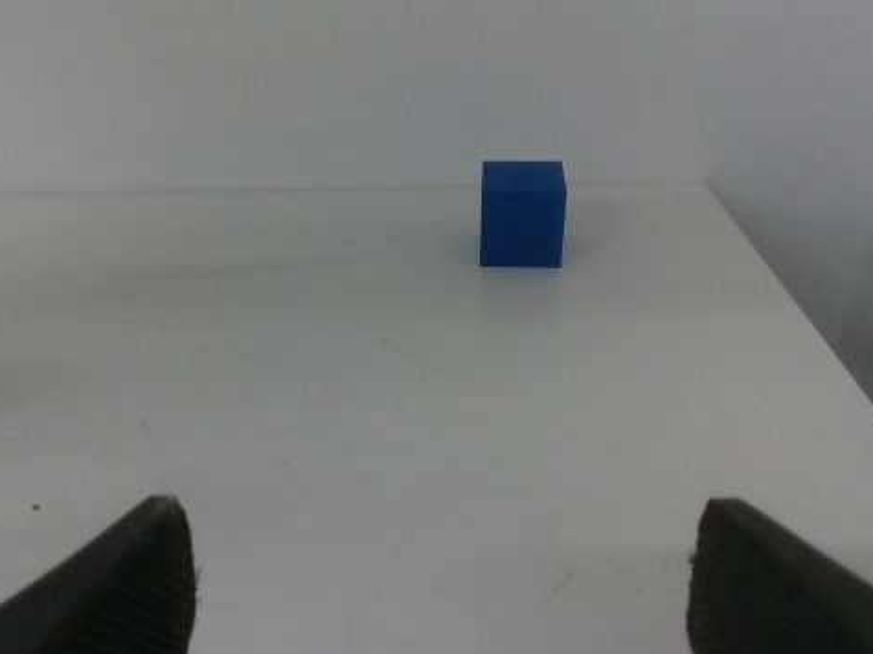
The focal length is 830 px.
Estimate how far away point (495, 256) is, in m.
0.52
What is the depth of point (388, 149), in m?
0.63
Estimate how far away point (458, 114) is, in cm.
61.6
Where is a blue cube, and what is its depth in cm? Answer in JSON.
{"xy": [524, 190], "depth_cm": 48.8}
